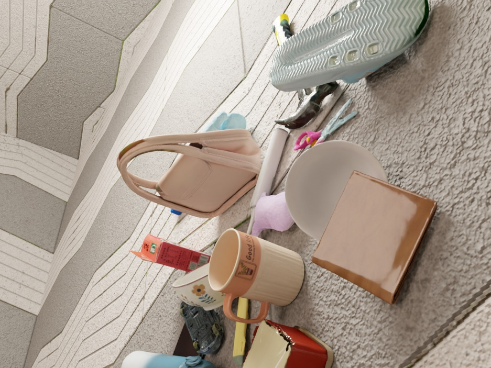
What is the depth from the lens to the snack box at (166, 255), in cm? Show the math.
Edge pixels: (143, 240), (208, 262)
Actual size across the view ≈ 13.3 cm
Size in pixels = √((208 − 143)² + (262 − 240)²) = 69 px
Focal length ≈ 480 px
Distance = focal length × actual size ÷ size in pixels = 480 × 13.3 ÷ 69 = 92.5 cm
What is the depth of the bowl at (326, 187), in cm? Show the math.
Edge pixels: (293, 220), (371, 153)
Actual size across the view ≈ 12.4 cm
Size in pixels = √((371 − 293)² + (220 − 153)²) = 103 px
Distance = focal length × actual size ÷ size in pixels = 480 × 12.4 ÷ 103 = 57.8 cm
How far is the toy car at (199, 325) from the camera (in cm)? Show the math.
Edge pixels: (182, 302), (203, 355)
Actual size across the view ≈ 9.5 cm
Size in pixels = √((203 − 182)² + (355 − 302)²) = 57 px
Distance = focal length × actual size ÷ size in pixels = 480 × 9.5 ÷ 57 = 80.0 cm
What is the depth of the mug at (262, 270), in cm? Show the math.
Edge pixels: (209, 260), (298, 294)
Actual size across the view ≈ 12.8 cm
Size in pixels = √((298 − 209)² + (294 − 260)²) = 95 px
Distance = focal length × actual size ÷ size in pixels = 480 × 12.8 ÷ 95 = 64.7 cm
